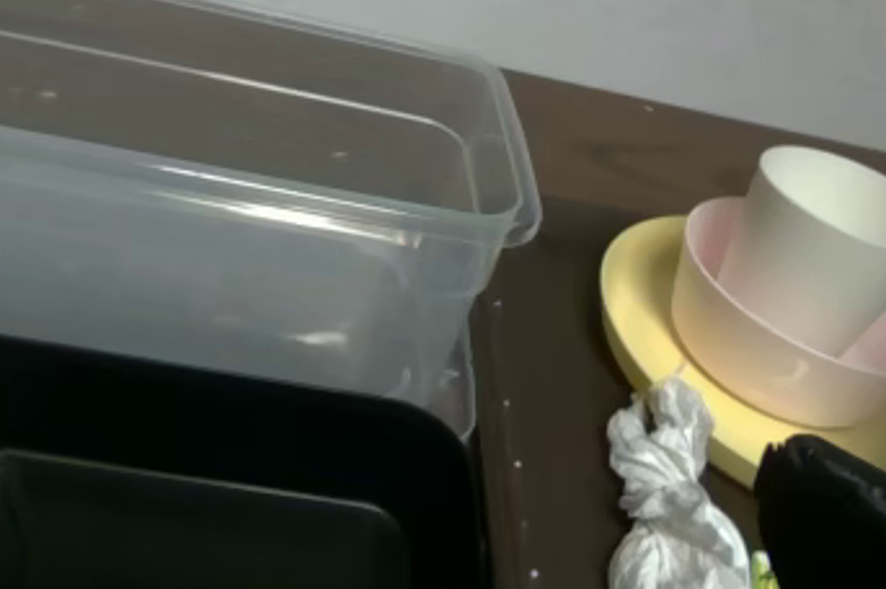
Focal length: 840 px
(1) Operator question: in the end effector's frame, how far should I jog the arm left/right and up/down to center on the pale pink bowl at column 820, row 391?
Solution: 6.9 inches right and 5.8 inches down
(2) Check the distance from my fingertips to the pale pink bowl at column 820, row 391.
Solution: approximately 11.8 inches
